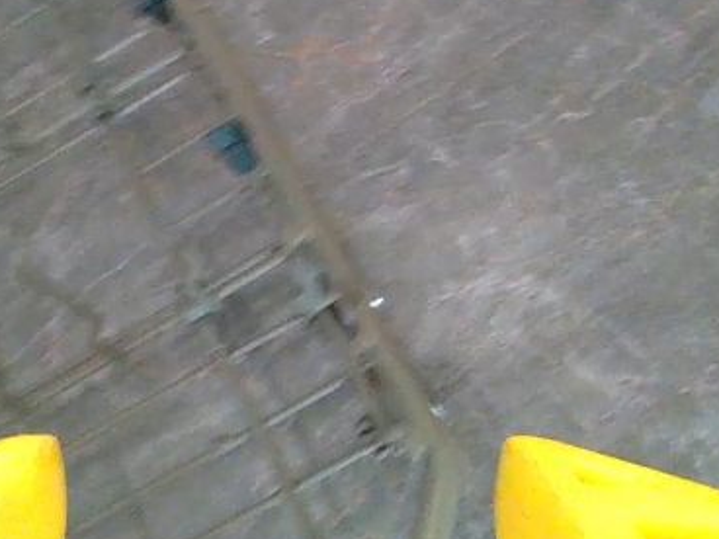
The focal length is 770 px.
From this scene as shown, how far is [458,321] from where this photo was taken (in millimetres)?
331

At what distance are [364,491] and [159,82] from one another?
0.685 feet

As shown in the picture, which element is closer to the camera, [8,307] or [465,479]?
[465,479]

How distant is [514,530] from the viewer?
94mm

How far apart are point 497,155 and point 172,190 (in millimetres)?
148

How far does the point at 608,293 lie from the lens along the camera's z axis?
0.33 metres

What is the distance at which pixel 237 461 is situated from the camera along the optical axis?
1.087ft

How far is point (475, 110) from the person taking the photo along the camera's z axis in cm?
34.2

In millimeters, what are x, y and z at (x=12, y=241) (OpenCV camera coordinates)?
(-168, -13, 355)

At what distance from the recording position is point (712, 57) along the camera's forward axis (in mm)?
337

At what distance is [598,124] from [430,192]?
78 mm

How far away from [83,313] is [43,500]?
0.28 metres

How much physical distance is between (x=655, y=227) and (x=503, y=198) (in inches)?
2.45

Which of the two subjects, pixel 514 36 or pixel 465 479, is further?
pixel 514 36

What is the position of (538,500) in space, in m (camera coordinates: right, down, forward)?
(0.018, 0.024, 0.085)

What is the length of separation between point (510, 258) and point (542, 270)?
0.53 inches

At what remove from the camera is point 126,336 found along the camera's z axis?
343 mm

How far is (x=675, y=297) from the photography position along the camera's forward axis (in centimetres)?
32.5

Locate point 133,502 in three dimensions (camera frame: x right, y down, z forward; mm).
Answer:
(-98, 100, 333)

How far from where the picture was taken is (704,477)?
31.5 cm
